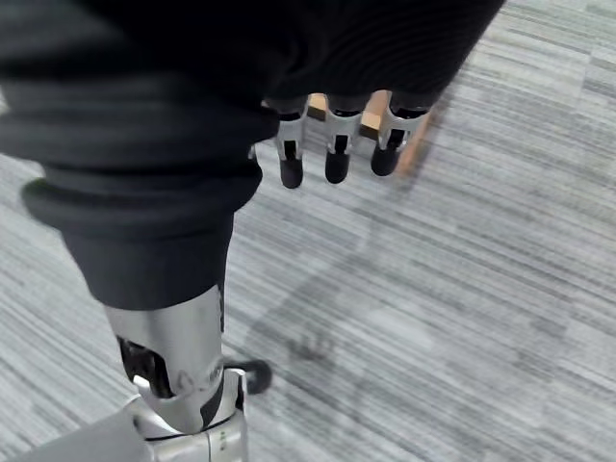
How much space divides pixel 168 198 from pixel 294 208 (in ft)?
1.86

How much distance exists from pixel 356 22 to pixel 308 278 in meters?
0.53

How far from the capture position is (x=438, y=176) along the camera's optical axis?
0.62m

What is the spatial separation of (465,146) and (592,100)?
0.34m

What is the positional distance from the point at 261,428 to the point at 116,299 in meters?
0.50

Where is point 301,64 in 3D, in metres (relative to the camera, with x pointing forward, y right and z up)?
(0.061, 0.000, 0.037)

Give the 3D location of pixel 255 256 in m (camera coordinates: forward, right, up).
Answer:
(0.596, -0.093, -0.030)

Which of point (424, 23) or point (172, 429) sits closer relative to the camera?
point (424, 23)

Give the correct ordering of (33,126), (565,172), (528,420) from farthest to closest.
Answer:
(565,172) > (528,420) > (33,126)

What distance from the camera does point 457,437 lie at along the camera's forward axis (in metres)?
0.47

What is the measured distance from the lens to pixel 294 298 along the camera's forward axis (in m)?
0.56

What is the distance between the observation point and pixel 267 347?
533mm

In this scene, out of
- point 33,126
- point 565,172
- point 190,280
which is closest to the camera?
point 33,126

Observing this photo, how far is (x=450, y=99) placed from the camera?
26.25 inches

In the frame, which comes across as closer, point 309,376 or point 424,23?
point 424,23

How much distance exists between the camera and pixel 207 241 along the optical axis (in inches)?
3.69

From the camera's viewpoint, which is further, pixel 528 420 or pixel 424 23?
pixel 528 420

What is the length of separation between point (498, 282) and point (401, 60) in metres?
0.60

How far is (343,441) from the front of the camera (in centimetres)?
47.5

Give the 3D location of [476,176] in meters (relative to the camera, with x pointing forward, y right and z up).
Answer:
(0.616, 0.376, 0.140)

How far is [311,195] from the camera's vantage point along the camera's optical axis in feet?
2.09

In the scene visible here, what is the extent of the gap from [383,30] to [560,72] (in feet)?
3.05

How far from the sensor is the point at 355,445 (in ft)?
1.55
